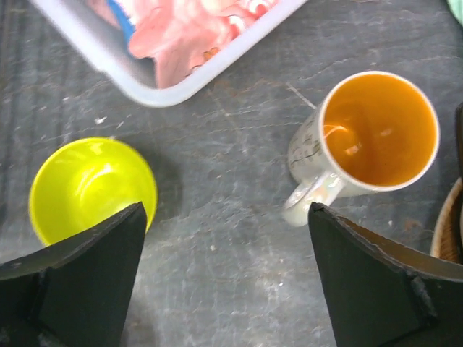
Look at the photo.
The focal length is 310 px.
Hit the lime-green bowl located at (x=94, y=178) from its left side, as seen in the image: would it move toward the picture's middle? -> Yes
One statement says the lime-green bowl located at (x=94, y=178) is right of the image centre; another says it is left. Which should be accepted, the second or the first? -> The second
